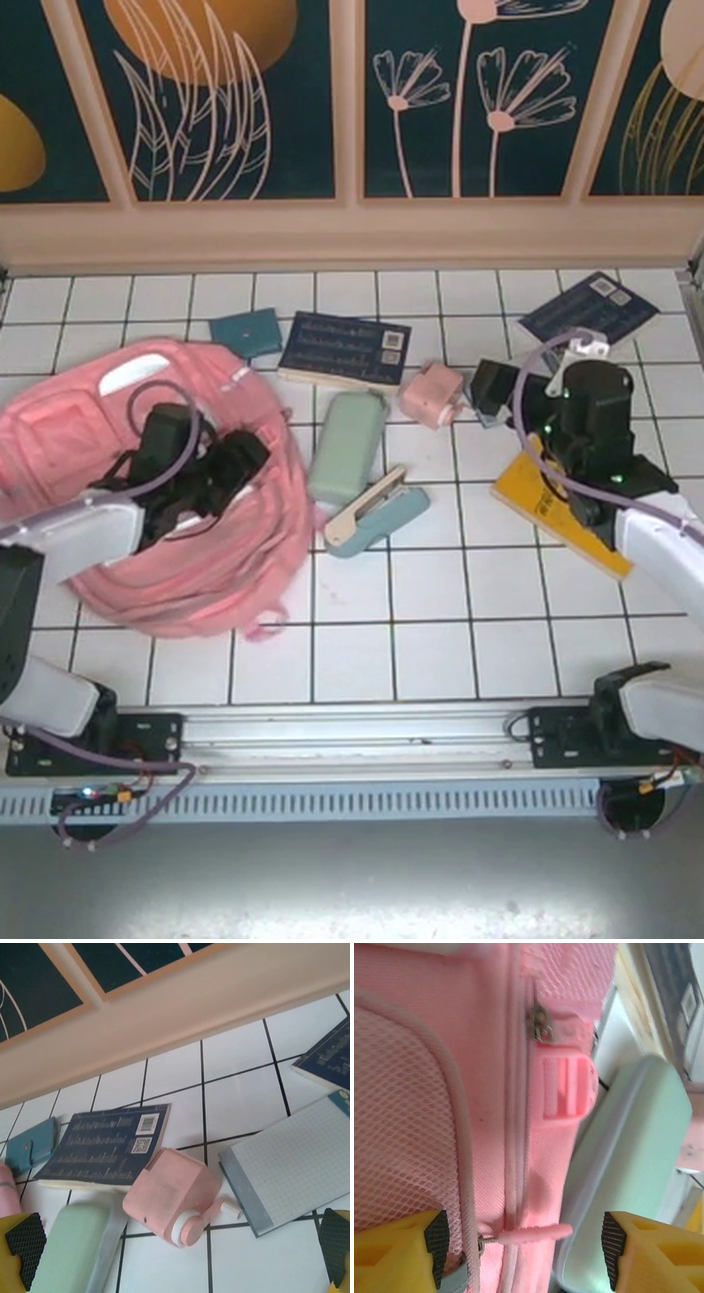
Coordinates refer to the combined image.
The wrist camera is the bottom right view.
[request] Given the bag located at (377,1089) and the spot at pixel (684,1040), return the one farther from the camera.
[reply] spot at pixel (684,1040)
[request] If you measured from the camera, would the spot at pixel (531,995) or the spot at pixel (664,1010) be closer?
[reply] spot at pixel (531,995)
[request] Say the depth of the spot at pixel (426,968). Report lengths in cm. Digits only.
[reply] 8
[request] When you look at this photo, can you tell me which of the two, the spot at pixel (539,1086) or the spot at pixel (685,1236), is positioned farther away from the camera that took it?
[reply] spot at pixel (539,1086)
